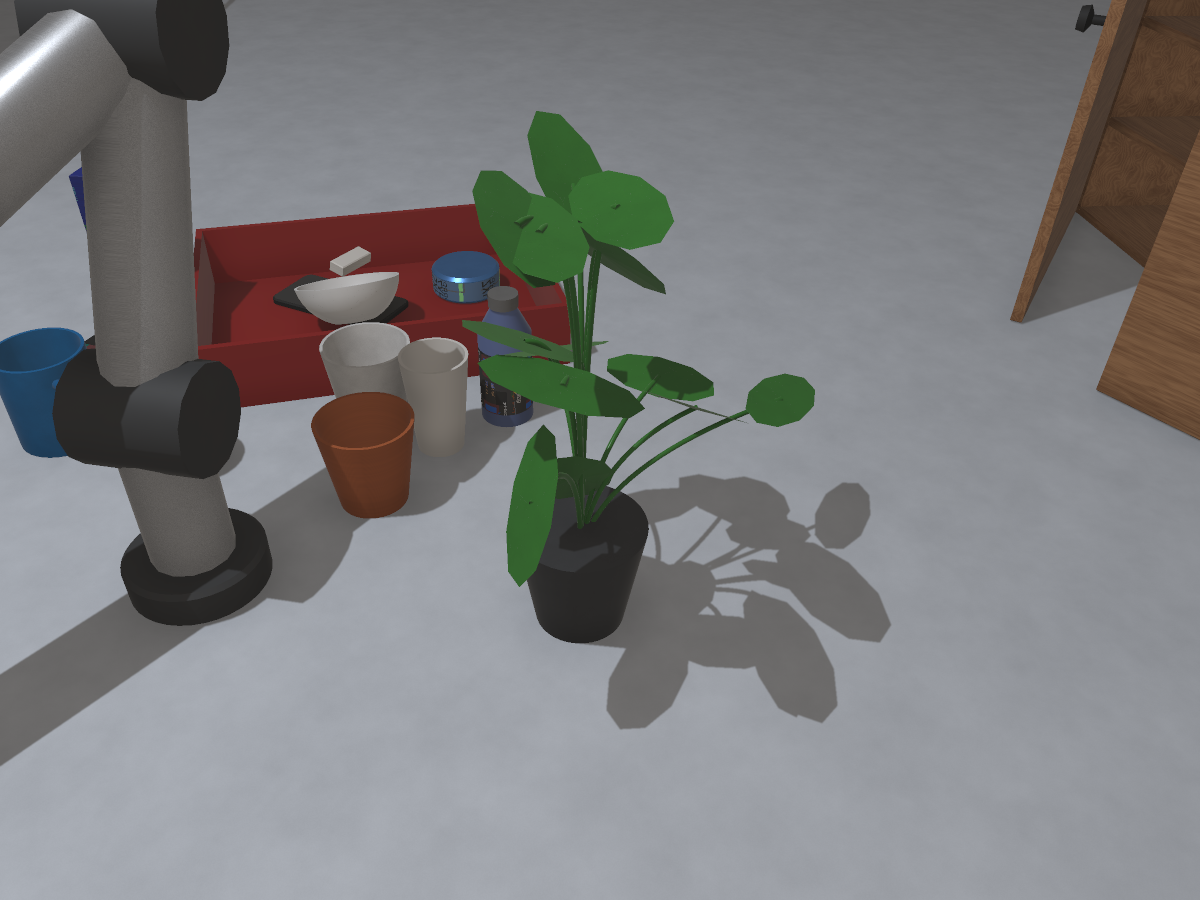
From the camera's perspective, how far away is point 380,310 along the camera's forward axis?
1112 millimetres

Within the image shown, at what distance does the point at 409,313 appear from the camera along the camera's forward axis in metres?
1.183

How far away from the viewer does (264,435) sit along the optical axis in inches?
38.61

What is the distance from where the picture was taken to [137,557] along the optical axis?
2.577 ft

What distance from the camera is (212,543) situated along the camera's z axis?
0.766 metres

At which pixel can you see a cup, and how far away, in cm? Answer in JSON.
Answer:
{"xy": [436, 393], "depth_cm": 90.4}

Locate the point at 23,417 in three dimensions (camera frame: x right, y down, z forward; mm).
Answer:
(-548, -31, 915)

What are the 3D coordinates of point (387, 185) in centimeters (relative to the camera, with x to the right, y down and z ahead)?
(-33.4, -41.5, 151.2)

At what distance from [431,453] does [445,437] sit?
26mm

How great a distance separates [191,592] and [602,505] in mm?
330

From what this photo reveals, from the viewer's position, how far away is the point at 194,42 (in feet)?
2.069

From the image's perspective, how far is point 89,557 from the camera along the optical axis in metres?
0.834

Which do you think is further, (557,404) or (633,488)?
(633,488)

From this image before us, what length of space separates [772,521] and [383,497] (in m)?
0.357

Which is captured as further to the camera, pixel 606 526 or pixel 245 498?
pixel 245 498

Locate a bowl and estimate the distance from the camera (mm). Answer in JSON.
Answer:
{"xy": [349, 298], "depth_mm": 1070}

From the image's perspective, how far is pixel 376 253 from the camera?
1270mm

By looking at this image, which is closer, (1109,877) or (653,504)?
(1109,877)

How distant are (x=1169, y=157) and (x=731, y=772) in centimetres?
108.9
